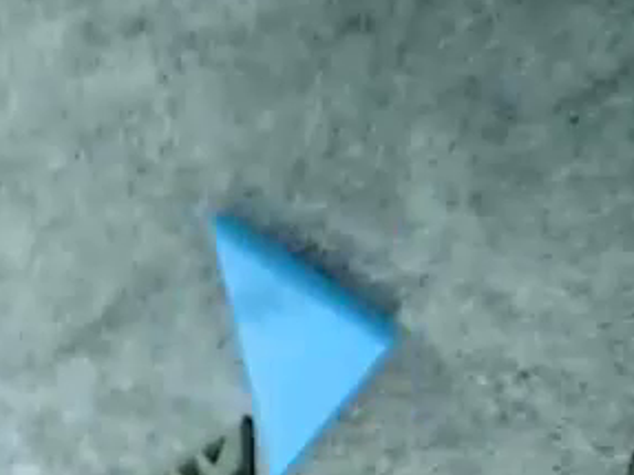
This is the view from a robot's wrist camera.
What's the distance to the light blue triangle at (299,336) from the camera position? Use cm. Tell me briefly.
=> Approximately 15.5 centimeters.
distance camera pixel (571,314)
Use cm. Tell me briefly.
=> 15.8 centimeters or so.
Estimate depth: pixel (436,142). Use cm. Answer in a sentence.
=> That's 15.1 centimeters.
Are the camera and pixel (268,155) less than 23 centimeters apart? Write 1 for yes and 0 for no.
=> 1
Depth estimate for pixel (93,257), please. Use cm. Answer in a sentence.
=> It's roughly 16.2 centimeters from the lens.
